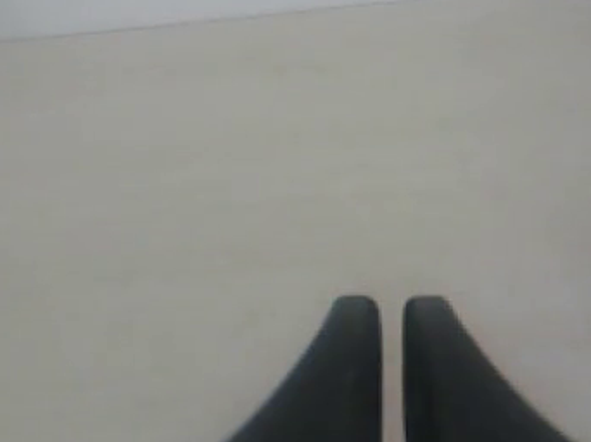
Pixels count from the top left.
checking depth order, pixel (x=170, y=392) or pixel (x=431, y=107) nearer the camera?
pixel (x=170, y=392)
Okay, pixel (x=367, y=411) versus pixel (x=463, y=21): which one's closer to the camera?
pixel (x=367, y=411)
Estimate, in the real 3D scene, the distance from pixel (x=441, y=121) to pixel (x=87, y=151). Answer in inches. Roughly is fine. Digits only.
8
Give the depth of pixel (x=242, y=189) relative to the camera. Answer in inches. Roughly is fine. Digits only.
18
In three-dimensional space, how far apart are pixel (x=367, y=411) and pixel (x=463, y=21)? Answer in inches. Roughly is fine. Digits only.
21
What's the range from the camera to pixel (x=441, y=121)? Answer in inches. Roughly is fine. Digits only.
19
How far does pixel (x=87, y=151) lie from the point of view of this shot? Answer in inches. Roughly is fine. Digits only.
20
